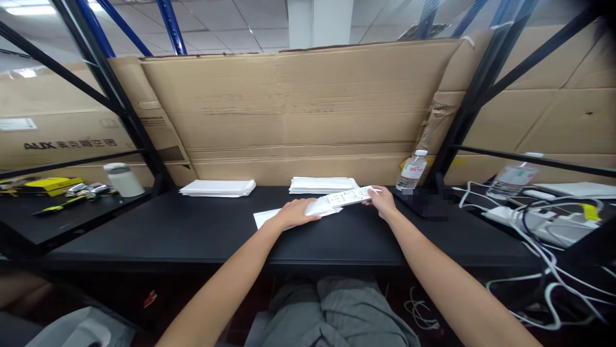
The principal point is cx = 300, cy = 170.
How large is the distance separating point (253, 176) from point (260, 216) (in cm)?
27.9

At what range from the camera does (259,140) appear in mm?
579

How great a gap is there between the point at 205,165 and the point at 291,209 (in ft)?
1.57

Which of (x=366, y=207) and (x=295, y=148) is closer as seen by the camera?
(x=366, y=207)

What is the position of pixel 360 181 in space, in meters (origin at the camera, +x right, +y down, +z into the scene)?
(0.261, 0.062, 0.640)

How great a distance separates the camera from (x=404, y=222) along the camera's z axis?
33.9 centimetres

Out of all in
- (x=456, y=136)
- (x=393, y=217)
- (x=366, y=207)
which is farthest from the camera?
(x=456, y=136)

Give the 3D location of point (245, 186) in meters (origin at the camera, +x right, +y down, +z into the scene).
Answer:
(-0.213, 0.088, 0.584)

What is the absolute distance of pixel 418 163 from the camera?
0.53m

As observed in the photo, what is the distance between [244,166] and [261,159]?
8.6 centimetres

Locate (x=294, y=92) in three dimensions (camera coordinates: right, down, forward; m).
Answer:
(-0.019, -0.338, 0.490)

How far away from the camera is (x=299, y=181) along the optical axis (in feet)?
1.89

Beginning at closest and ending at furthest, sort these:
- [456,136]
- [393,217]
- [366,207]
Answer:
[393,217] → [366,207] → [456,136]

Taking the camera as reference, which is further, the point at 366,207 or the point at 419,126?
the point at 419,126

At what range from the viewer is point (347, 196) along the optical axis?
1.594 feet

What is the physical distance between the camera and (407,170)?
1.813 feet

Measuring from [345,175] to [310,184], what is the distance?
17.6 centimetres

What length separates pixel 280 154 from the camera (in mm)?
604

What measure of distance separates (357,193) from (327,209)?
0.12 meters

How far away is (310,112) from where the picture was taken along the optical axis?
1.729 feet

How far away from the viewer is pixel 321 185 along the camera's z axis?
1.829 ft

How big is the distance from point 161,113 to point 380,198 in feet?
2.63
